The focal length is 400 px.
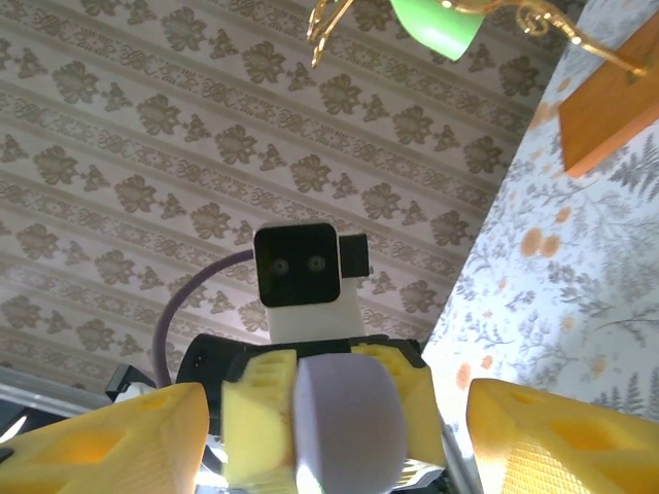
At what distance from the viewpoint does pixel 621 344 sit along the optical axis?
0.339 meters

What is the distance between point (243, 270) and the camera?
0.739 m

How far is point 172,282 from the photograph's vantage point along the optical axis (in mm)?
737

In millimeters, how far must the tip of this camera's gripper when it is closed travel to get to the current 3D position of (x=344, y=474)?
19

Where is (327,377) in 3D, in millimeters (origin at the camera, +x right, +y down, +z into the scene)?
(-1, 33, 102)

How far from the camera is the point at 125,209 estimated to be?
0.703 metres

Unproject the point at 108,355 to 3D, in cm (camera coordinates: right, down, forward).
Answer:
(-42.8, 20.9, 76.3)

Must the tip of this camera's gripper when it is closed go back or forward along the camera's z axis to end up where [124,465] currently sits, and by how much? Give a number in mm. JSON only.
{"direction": "back", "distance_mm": 34}

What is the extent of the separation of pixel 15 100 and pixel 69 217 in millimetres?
204

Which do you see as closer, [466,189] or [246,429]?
[246,429]

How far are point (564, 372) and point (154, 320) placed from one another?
0.668 metres

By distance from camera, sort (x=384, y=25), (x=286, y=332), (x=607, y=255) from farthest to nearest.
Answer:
(x=384, y=25)
(x=607, y=255)
(x=286, y=332)

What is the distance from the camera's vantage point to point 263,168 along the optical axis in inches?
27.50

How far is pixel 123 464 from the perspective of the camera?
0.195 ft

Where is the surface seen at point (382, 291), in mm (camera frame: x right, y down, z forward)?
(94, 85, 760)

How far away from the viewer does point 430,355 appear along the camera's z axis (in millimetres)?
669

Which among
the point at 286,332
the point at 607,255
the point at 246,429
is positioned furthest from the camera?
the point at 607,255

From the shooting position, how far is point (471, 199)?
0.728m

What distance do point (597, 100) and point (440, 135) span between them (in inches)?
10.79

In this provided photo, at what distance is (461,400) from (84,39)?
79.1 cm

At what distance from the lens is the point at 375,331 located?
0.776 m

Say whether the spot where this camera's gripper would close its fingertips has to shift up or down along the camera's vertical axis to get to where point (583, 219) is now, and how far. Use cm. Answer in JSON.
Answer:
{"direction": "up", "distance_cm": 6.5}

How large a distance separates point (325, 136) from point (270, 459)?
629 millimetres

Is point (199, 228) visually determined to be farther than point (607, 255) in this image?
Yes

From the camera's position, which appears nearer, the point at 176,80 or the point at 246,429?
the point at 246,429

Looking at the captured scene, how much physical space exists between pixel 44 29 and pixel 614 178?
827mm

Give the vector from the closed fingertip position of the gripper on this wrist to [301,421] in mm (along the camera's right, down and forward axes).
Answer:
(-9, 11, 13)
